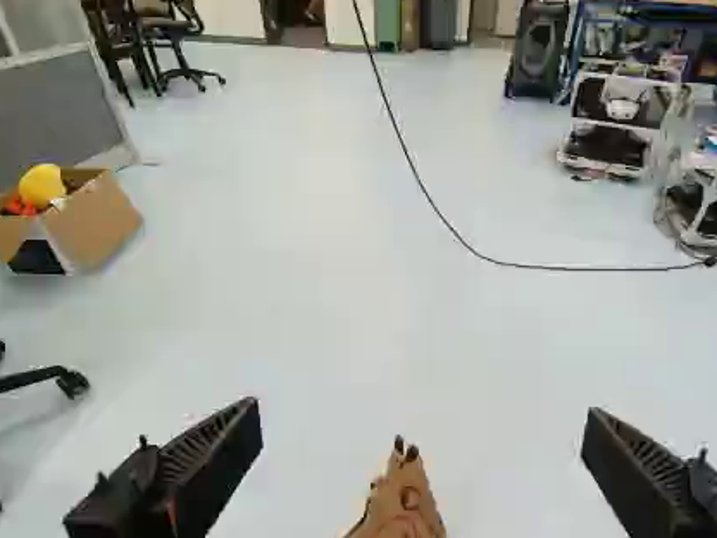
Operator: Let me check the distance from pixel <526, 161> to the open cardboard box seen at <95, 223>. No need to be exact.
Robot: approx 8 ft
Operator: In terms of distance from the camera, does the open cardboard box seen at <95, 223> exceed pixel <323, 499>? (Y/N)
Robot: Y
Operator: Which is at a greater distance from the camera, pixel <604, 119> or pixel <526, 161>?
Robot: That would be pixel <526, 161>.
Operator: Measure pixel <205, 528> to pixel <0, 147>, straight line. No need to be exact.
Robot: Close to 9 ft.
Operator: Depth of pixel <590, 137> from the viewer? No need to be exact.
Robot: 9 ft, roughly.
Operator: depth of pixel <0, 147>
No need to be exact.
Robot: Pixel <0, 147> sits about 7 ft away.
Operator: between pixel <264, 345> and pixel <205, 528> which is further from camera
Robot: Pixel <264, 345> is deeper.
